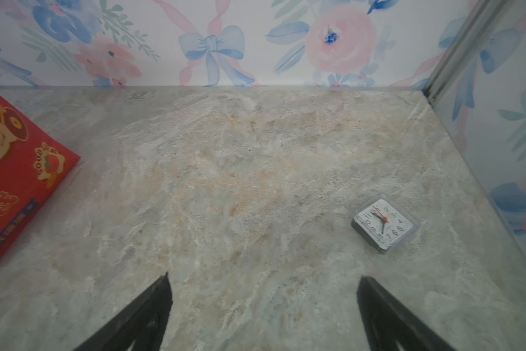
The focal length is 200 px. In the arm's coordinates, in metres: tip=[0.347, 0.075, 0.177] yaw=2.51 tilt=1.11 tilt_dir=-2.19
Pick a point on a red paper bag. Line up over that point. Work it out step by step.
Red paper bag: pixel (38, 162)
Spot straight below the gripper: (268, 314)
Error right in the picture ~ -0.330 m
Error up in the picture ~ 0.174 m
Picture right, in the arm's axes = (cos(yaw), sin(yaw)) = (cos(2.51), sin(2.51)) = (-0.807, 0.590)
Picture up, in the arm's axes = (-sin(yaw), cos(yaw)) = (-0.590, -0.807)
Move = error right * picture right + error up * picture up = -0.330 * (-0.807, 0.590) + 0.174 * (-0.590, -0.807) = (0.164, -0.335) m
Goal = tip + move = (0.347, 0.075) + (0.164, -0.335) = (0.511, -0.260) m
Length of the move = sqrt(0.164**2 + (-0.335)**2) = 0.373 m
Lined up before the move (within 0.02 m)? 0.373 >= 0.02, so no
